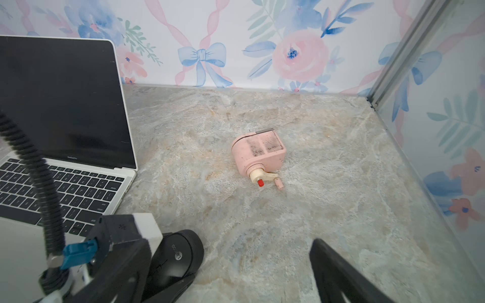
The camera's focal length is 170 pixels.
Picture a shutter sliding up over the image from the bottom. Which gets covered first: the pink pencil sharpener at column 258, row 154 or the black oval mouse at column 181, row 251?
the black oval mouse

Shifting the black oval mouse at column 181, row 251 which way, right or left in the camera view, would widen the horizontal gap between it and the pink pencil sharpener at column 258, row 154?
left

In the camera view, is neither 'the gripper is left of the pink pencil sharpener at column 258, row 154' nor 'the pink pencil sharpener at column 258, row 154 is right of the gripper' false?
yes

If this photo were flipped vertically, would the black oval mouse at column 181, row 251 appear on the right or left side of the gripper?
left

